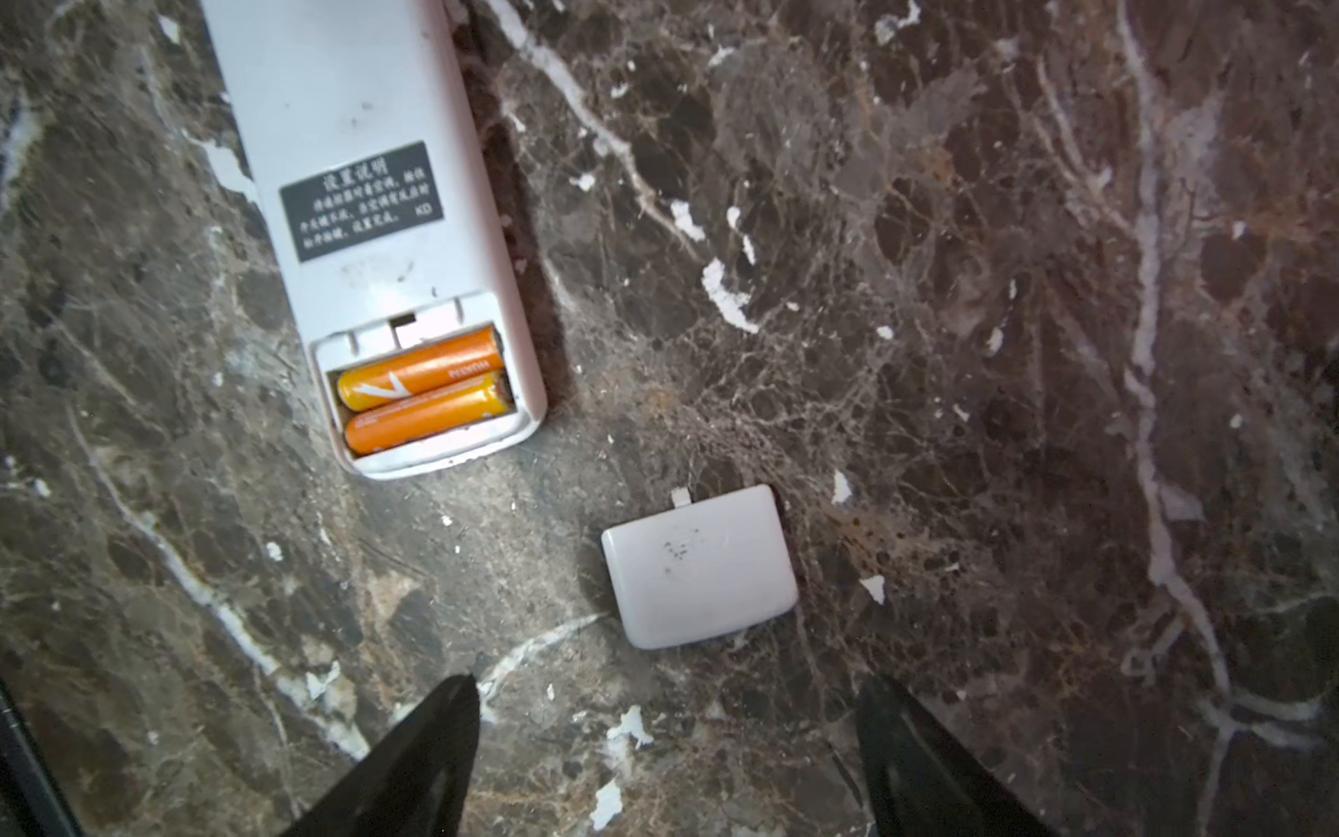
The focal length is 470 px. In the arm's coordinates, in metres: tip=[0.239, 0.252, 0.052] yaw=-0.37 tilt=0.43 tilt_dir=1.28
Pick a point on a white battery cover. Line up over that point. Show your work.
White battery cover: pixel (700, 569)
Where the gripper would land: (664, 626)
Error right in the image ≈ 0.009 m
Error up in the image ≈ 0.014 m
Image right, in the arm's axes = (cos(yaw), sin(yaw)) = (cos(-0.37), sin(-0.37)) = (0.932, -0.362)
Image up, in the arm's axes = (-sin(yaw), cos(yaw)) = (0.362, 0.932)
Move = error right · image right + error up · image up = 0.009 · (0.932, -0.362) + 0.014 · (0.362, 0.932) = (0.013, 0.010) m
New position = tip + move = (0.239, 0.252) + (0.013, 0.010) = (0.252, 0.262) m
Distance to move = √(0.013² + 0.010²) = 0.016 m
Already lined up (within 0.02 m)? 0.016 < 0.02, so yes
